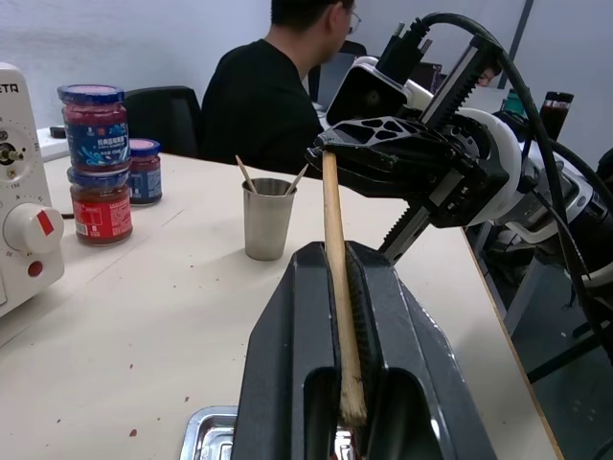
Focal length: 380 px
1. Find which of pixel (x=76, y=244) and the person at (x=279, y=86) lies farther from the camera.
The person at (x=279, y=86)
2. Distance, pixel (x=76, y=244) to the person at (x=279, y=86) (cm)?
61.7 cm
3. From where the camera stands, is pixel (x=257, y=66) or pixel (x=263, y=228) closer?
Pixel (x=263, y=228)
4. What depth does the camera see pixel (x=430, y=198) at (cm)?
21.0 cm
5. Depth estimate for pixel (x=369, y=132), please. Measure in cm.
17.6 cm
